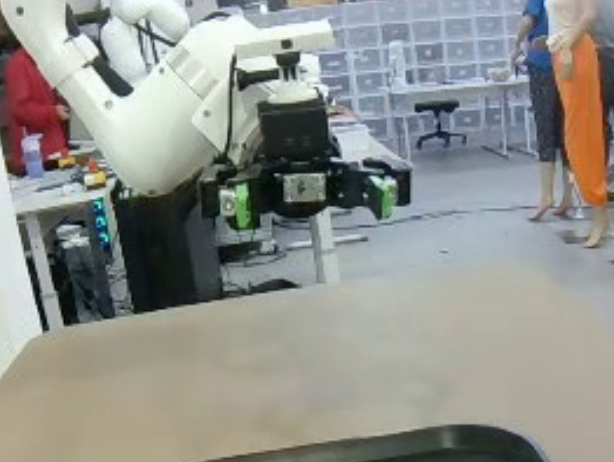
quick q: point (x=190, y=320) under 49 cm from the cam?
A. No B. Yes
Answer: A.
